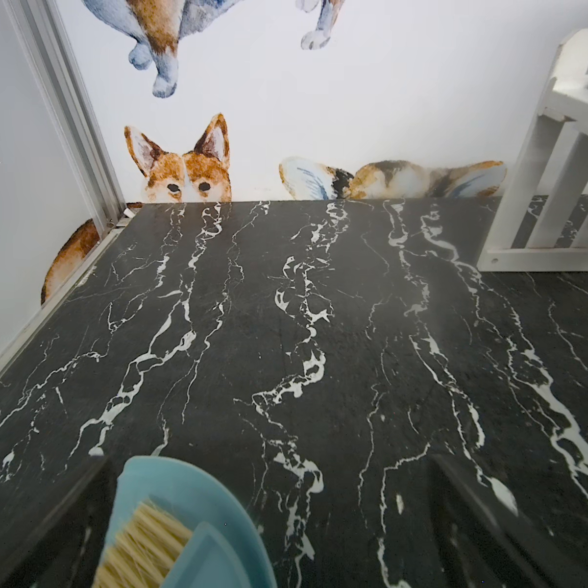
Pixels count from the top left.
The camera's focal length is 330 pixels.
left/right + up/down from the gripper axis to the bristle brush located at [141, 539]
Left: 63mm, down: 89mm.
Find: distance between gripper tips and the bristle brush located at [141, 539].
113mm.
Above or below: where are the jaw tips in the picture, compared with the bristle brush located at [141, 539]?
Above.
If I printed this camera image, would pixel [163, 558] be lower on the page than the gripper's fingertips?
Yes.
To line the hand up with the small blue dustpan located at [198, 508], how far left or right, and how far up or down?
Left: 37mm, down: 81mm.
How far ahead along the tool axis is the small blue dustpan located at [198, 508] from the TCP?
39mm.
